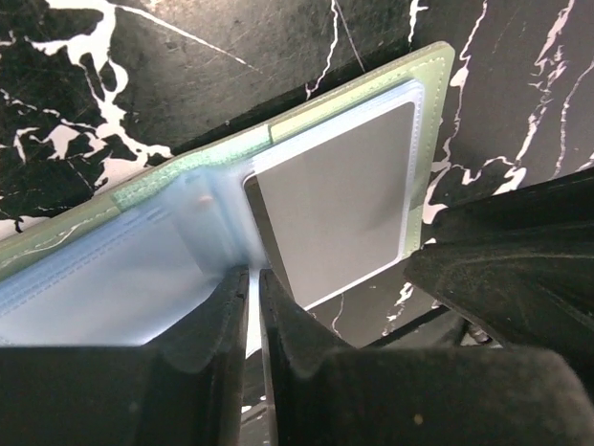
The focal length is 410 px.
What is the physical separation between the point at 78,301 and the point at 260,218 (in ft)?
0.189

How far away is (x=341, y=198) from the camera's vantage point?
0.455ft

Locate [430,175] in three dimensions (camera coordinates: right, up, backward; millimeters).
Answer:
(53, 19, -172)

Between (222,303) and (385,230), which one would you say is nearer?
(222,303)

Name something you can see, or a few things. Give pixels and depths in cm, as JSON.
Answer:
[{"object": "grey credit card", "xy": [338, 203], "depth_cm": 13.9}]

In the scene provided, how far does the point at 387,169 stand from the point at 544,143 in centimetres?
10.3

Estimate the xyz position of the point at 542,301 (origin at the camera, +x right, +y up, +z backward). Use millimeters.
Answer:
(68, -22, -121)

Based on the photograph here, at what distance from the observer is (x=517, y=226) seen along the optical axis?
0.462 ft

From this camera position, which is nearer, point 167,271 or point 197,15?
point 197,15

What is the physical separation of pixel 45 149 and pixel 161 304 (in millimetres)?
60

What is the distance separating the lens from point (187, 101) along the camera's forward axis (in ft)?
0.319

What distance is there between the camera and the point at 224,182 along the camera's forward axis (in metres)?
0.112

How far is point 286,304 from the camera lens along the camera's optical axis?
105 mm

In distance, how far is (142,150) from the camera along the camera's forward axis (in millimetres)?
99

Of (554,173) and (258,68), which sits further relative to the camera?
(554,173)

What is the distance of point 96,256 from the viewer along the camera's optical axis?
105 millimetres

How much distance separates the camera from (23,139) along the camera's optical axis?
8.3 cm

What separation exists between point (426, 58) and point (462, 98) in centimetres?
3.3
